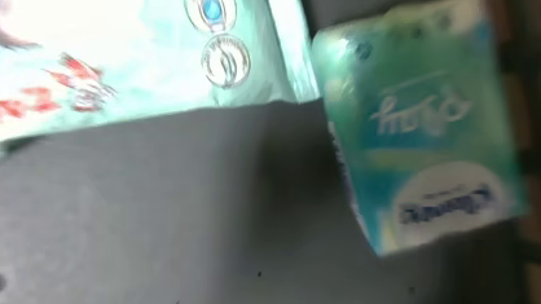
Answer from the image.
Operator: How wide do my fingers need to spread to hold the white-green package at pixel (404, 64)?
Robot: 0.053 meters.
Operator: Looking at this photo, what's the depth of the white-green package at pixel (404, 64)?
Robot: 0.126 meters.
